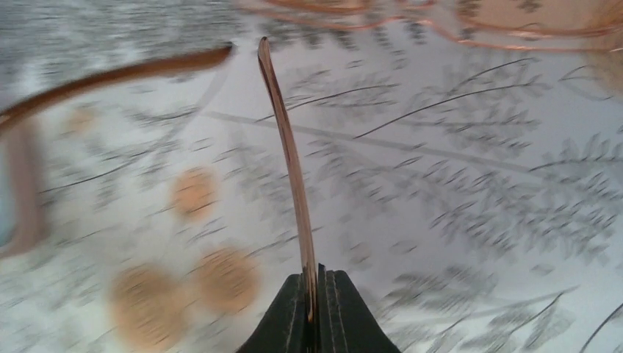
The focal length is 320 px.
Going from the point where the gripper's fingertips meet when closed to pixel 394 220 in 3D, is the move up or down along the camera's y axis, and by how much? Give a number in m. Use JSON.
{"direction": "up", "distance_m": 0.018}

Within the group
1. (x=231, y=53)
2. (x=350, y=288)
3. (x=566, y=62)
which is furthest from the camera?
(x=231, y=53)

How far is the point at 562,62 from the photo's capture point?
10.8cm

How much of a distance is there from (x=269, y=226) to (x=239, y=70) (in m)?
0.065

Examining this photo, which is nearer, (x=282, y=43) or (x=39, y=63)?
(x=282, y=43)

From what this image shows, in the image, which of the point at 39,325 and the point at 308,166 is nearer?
the point at 308,166

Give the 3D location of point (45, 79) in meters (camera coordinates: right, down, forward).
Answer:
(-0.128, -0.048, 0.149)

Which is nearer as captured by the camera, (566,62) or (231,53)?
(566,62)

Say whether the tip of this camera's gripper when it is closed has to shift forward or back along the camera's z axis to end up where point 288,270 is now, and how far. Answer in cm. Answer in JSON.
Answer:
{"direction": "forward", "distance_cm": 3.1}

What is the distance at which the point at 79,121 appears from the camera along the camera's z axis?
14.5 centimetres

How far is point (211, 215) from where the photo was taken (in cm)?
13.2

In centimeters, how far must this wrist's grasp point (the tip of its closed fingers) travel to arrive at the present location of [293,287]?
1.7

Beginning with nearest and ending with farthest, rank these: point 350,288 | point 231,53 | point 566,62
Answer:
point 350,288 → point 566,62 → point 231,53

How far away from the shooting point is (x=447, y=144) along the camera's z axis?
0.378 ft

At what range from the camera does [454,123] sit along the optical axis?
0.377 feet

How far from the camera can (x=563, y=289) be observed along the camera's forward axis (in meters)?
0.108

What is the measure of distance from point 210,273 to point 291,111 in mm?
75

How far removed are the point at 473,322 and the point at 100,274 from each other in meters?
0.158

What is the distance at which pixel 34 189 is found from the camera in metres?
0.150

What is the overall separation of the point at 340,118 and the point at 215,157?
54mm

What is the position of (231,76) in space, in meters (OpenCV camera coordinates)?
(-0.034, -0.043, 0.131)

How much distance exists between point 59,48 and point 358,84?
142mm

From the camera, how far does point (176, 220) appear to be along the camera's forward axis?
13.5 cm

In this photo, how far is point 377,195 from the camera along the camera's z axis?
12.0 cm

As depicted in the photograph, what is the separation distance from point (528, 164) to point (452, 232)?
0.117ft

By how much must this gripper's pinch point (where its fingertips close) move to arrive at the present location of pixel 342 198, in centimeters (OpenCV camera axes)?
(1.0, -2.6, 2.7)

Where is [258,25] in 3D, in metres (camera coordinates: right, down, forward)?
(-0.022, -0.063, 0.129)
